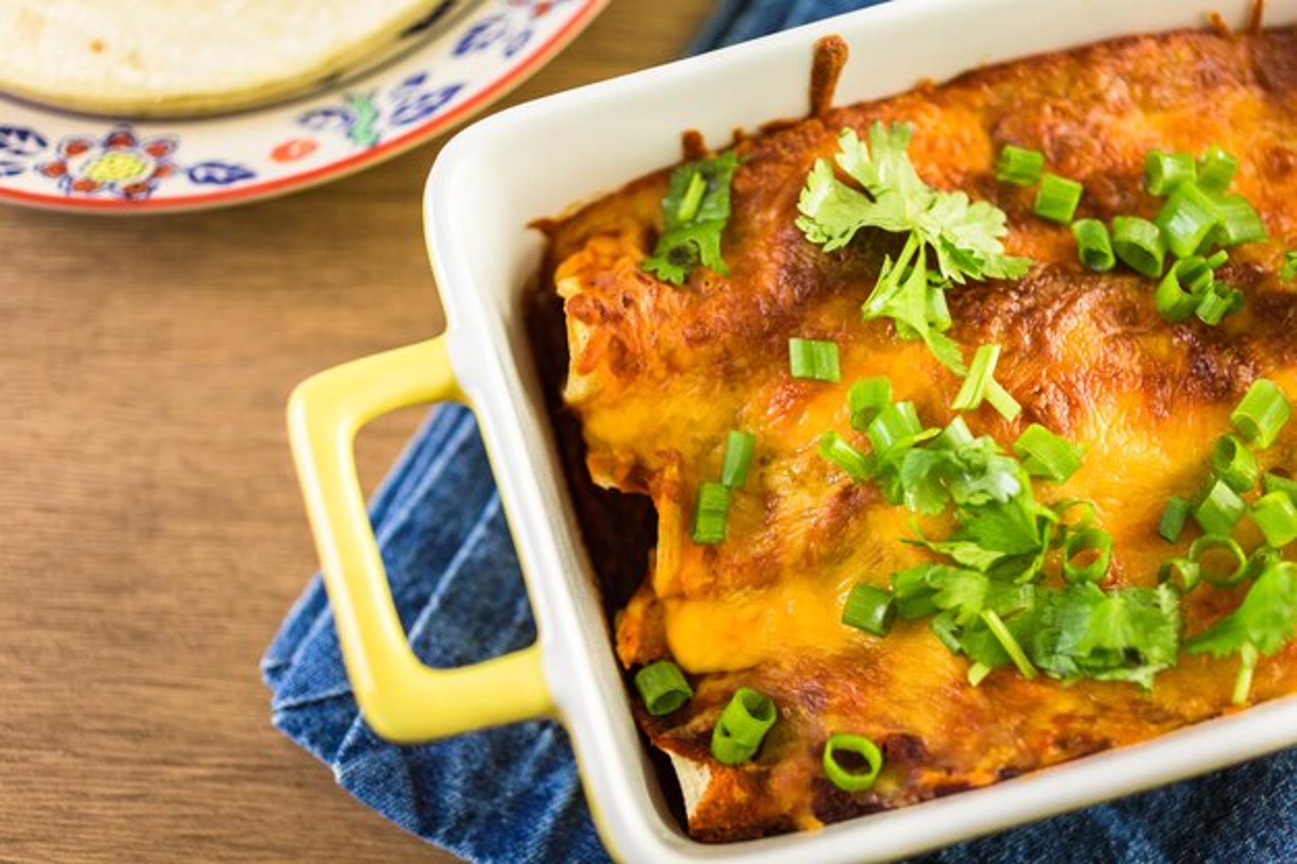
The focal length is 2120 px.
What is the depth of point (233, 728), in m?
0.493
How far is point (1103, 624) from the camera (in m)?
0.397
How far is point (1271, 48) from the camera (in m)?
0.461
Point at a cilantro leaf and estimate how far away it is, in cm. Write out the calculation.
Position in the image: (914, 218)
Edge pixels: (838, 137), (964, 371)
Span in pixels = √((964 − 838)² + (371 − 137)²) = 266 px
Physical span ≈ 5.4 cm
Distance from the camera = focal length × physical span ÷ span in pixels = 2120 × 5.4 ÷ 266 = 43.0 cm
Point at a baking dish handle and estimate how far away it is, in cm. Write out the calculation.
Position in the image: (359, 558)
Edge pixels: (334, 367), (442, 736)
Span in pixels = √((442 − 334)² + (736 − 367)²) = 384 px
Physical span ≈ 7.3 cm
Distance from the camera = focal length × physical span ÷ span in pixels = 2120 × 7.3 ÷ 384 = 40.3 cm
